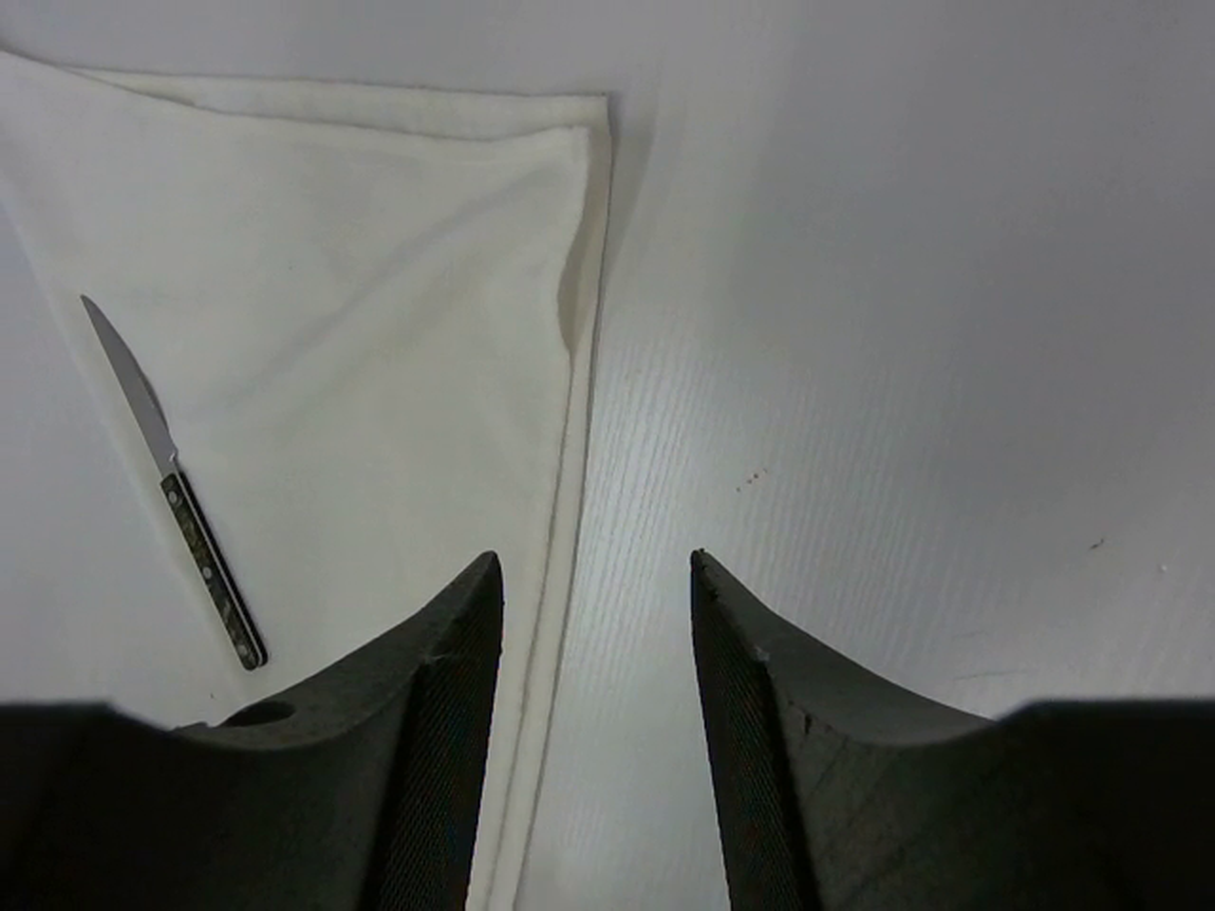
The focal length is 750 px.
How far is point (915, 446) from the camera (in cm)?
23.8
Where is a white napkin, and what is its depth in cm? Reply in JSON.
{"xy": [344, 276], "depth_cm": 33.1}
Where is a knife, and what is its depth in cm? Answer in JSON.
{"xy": [145, 407], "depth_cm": 40.9}
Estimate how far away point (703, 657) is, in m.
0.122
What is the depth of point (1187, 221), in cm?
19.9
